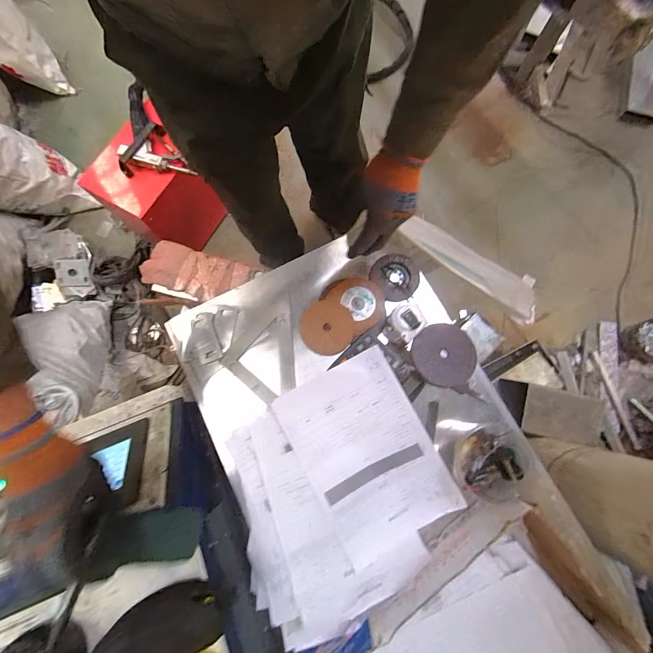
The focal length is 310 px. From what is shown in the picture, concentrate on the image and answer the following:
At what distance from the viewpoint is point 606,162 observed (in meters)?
1.381

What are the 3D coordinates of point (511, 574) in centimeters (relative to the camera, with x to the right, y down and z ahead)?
(26.5, 35.6, 44.8)

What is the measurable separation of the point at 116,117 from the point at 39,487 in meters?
1.798

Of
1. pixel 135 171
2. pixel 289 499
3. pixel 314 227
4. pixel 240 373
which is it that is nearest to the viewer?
pixel 289 499

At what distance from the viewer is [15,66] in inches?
50.03

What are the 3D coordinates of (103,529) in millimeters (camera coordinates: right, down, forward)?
(-266, 242, 373)

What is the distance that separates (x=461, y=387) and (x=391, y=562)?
305 millimetres

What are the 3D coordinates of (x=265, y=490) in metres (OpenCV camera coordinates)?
(-0.103, 0.274, 0.521)

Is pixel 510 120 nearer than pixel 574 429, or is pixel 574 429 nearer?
pixel 574 429

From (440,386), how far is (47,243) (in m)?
1.408

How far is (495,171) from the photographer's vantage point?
55.91 inches

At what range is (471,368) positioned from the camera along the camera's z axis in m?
0.582

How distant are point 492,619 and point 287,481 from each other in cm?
34.4

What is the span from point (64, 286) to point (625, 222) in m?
2.224

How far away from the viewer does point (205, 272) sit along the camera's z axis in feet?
3.125

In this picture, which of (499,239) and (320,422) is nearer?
(320,422)

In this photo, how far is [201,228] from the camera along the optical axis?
1160mm

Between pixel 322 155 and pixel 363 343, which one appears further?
pixel 322 155

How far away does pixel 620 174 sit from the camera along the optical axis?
136.3 centimetres

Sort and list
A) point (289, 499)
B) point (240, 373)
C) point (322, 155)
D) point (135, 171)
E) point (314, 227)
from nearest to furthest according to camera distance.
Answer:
point (289, 499)
point (240, 373)
point (322, 155)
point (135, 171)
point (314, 227)

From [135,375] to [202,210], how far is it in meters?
0.637

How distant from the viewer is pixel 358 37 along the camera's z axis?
1.738 ft

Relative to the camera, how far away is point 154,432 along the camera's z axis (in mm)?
539
